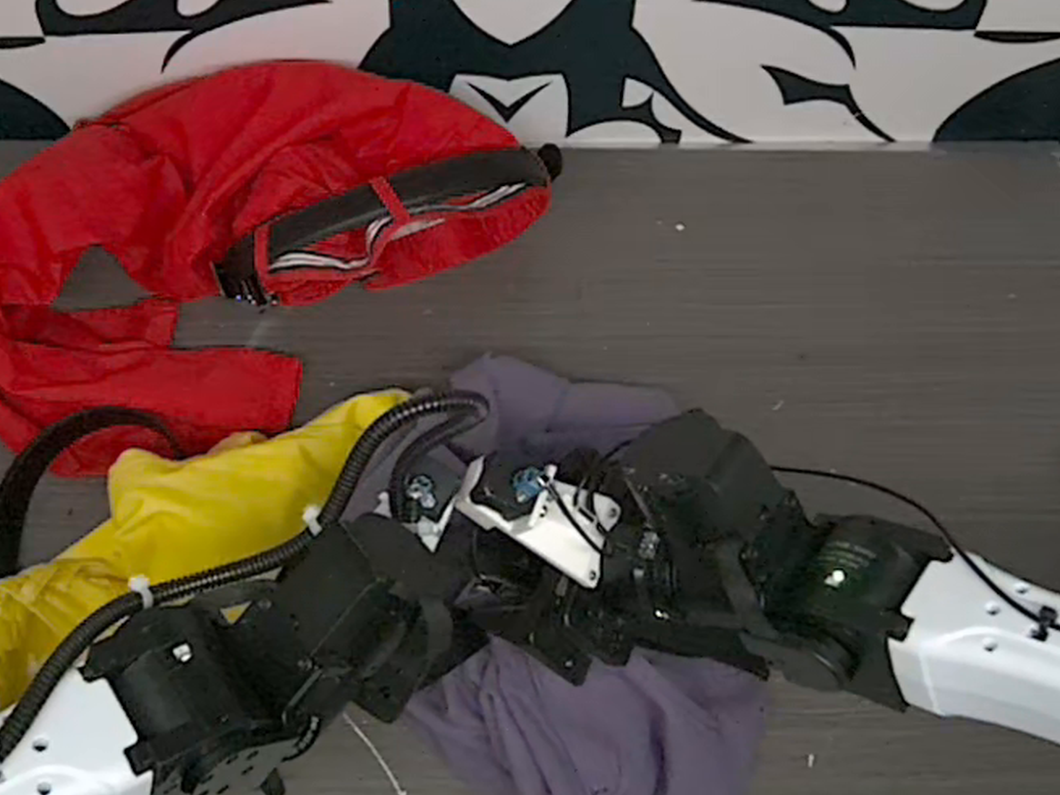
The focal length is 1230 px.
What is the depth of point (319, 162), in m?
1.057
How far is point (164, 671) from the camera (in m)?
0.545
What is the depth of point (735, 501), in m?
0.602
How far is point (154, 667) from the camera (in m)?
0.546
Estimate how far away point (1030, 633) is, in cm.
53.0
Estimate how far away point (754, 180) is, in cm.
125.2
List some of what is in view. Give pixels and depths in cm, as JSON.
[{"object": "black belt in red trousers", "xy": [243, 274], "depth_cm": 103.7}]
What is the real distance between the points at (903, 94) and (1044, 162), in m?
0.165
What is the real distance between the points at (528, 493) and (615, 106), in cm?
64.7
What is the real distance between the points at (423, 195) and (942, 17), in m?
0.537
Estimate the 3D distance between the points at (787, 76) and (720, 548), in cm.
71.4
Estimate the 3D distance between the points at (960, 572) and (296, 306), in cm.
65.4
